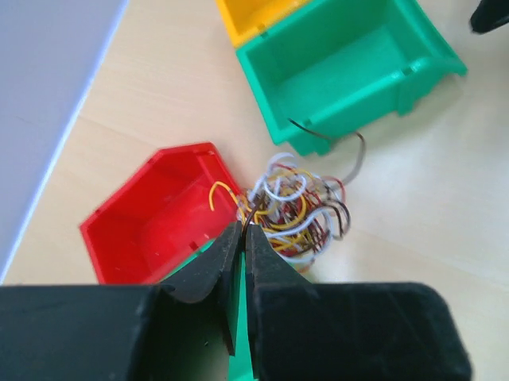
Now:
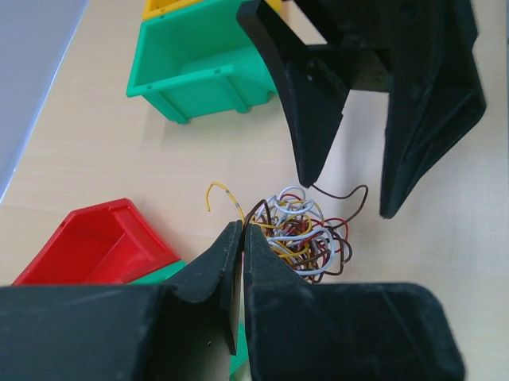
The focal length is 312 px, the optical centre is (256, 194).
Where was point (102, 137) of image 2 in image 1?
[186, 64]
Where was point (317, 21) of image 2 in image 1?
moved
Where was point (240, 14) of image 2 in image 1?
moved
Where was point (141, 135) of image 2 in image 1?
[230, 70]
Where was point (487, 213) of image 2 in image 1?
out of view
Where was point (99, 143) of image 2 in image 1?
[182, 70]
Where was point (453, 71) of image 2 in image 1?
out of view
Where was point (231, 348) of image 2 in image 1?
on the gripper
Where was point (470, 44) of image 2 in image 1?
moved
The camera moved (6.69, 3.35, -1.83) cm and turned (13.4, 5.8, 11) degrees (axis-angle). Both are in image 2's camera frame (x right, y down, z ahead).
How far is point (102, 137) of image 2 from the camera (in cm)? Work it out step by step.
Match in image 1: (186, 64)
Lens distortion: small
With the camera's turn undone = (186, 64) rotated by (-13.4, -5.8, -11) degrees = (141, 158)
Parallax in x = 141 - 102 = 39 px
Pixels from centre = 141 - 256 = -115 px
Depth = (focal length * move right - pixels from centre * move ahead) / parallax = (312 * 6.69 - (-115) * (-1.83)) / 39 = (2087.28 - 210.45) / 39 = 1876.83 / 39 = 48.1 cm
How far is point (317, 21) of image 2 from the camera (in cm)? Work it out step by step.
Match in image 1: it moved, so can't triangulate
Estimated depth: about 17.3 cm
